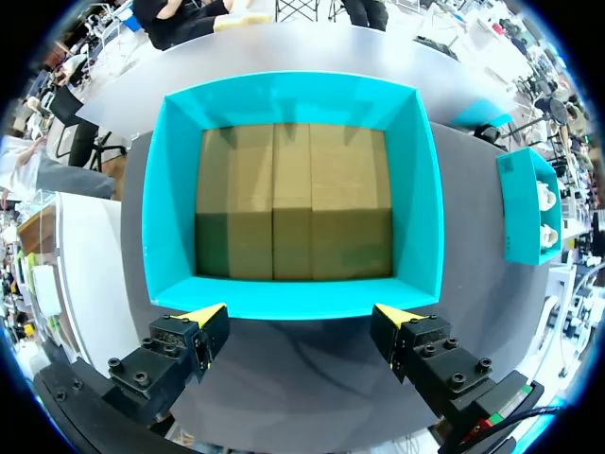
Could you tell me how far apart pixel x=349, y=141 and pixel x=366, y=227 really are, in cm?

15.9 centimeters

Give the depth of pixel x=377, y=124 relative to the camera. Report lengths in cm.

31.1 centimeters

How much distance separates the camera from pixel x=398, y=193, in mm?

304 millimeters

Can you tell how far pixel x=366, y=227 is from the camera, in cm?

33.2 centimeters

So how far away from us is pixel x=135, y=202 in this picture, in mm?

333 millimeters

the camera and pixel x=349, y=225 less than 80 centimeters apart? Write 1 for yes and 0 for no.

1

